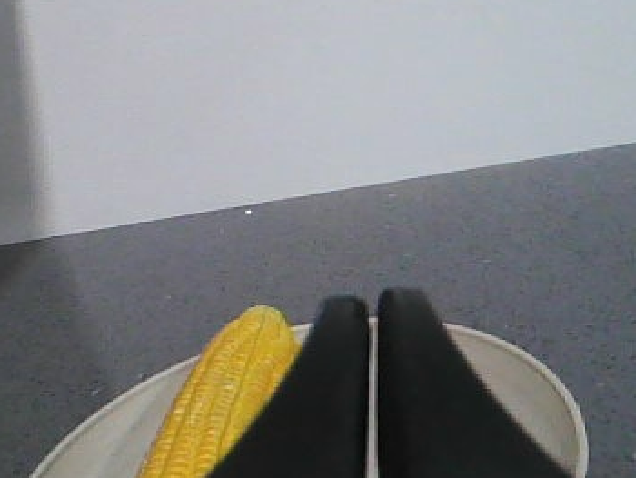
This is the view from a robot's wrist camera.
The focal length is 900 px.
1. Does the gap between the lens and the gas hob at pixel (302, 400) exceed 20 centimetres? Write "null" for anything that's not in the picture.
null
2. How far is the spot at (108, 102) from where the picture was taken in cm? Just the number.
67.4
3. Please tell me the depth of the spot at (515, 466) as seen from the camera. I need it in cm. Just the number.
7.8
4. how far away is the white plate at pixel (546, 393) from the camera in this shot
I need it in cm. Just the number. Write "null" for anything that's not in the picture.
33.5
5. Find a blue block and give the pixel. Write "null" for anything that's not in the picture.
null
